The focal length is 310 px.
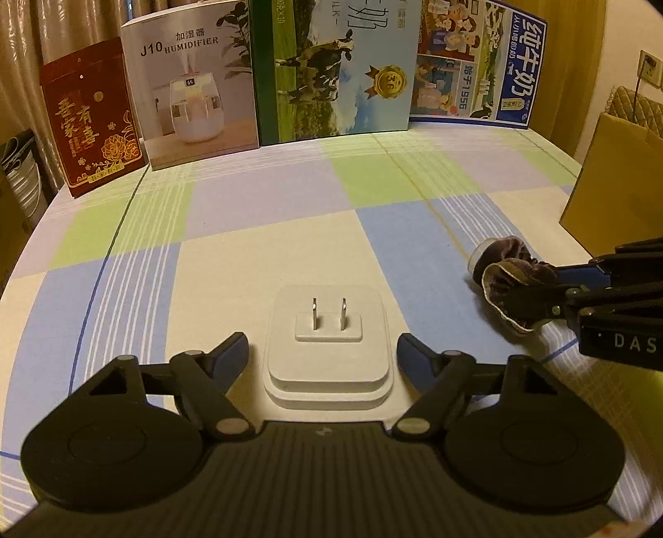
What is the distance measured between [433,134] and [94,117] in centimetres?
42.5

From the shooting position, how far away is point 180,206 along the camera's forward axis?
0.838 ft

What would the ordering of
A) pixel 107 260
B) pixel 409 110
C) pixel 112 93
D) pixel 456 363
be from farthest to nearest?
pixel 409 110
pixel 112 93
pixel 107 260
pixel 456 363

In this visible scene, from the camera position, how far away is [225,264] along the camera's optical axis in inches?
8.20

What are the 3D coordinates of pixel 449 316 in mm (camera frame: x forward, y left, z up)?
(183, -74, -30)

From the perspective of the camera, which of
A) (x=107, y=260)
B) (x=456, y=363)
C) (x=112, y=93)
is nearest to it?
(x=456, y=363)

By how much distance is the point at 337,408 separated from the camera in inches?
5.49

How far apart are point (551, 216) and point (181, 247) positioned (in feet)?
1.15

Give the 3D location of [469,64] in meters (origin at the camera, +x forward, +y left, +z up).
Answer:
(0.352, -0.207, 0.302)

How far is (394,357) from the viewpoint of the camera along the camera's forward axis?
159 millimetres

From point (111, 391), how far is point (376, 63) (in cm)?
37.9

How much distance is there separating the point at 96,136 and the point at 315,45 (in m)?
0.26

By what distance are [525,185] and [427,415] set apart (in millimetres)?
341

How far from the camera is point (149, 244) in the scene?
220mm

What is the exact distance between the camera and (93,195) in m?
0.27

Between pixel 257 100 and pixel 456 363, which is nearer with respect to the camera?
pixel 456 363

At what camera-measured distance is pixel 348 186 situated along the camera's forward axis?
0.911 ft

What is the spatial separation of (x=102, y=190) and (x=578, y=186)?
1.654ft

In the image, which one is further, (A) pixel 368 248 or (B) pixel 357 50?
(B) pixel 357 50

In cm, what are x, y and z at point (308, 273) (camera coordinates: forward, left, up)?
(20.5, 1.5, -0.3)

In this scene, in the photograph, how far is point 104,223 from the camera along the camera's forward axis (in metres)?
0.24

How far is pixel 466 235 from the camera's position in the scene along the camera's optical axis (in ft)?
0.78

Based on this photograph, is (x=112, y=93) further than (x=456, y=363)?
Yes
